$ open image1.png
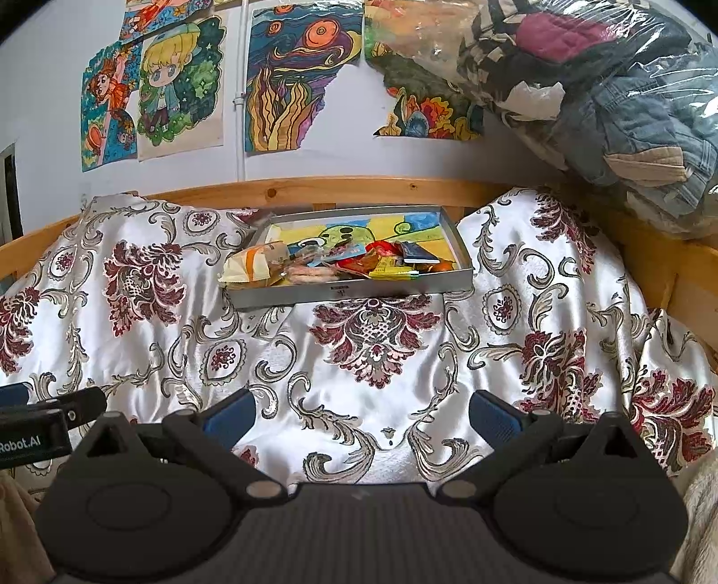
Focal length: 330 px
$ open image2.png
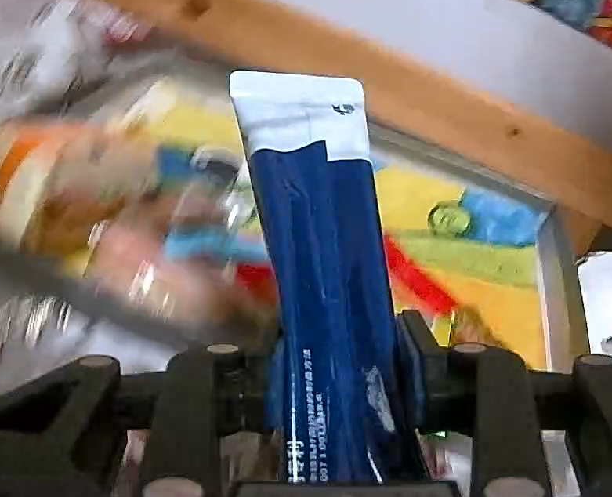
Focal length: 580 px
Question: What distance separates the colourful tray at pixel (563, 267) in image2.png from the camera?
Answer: Its depth is about 377 mm.

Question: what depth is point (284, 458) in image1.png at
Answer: Roughly 277 mm.

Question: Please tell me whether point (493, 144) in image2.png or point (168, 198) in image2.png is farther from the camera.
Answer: That's point (493, 144) in image2.png.

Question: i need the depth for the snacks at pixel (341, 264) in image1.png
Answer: Looks like 464 mm.

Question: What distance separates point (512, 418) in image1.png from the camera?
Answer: About 88 mm.

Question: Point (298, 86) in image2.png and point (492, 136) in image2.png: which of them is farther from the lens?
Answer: Point (492, 136) in image2.png is more distant.

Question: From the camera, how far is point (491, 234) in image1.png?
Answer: 504 mm or so.

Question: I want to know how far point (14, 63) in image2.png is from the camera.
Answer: Maybe 348 mm.

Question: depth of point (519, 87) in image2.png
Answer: I'd say 486 mm.

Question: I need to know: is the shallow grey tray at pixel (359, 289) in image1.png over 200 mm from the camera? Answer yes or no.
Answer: yes

